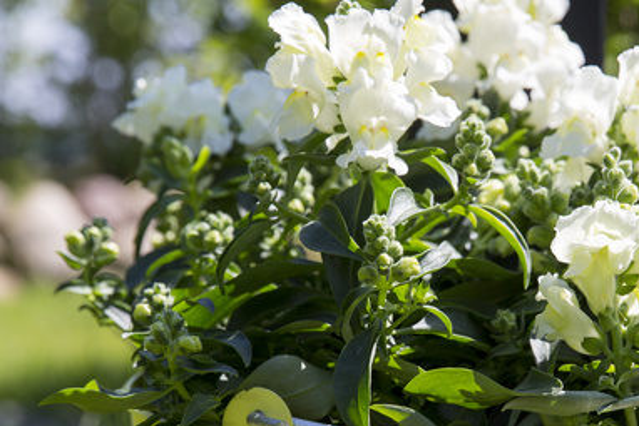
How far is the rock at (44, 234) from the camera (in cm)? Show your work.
Endpoints: (44, 180), (44, 279)
Physical size: about 18.3 cm
Apparent size = 279 - 180 = 99 px
Focal length: about 3010 px
Depth = focal length * physical size / apparent size = 3010 * 18.3 / 99 = 556.4 cm
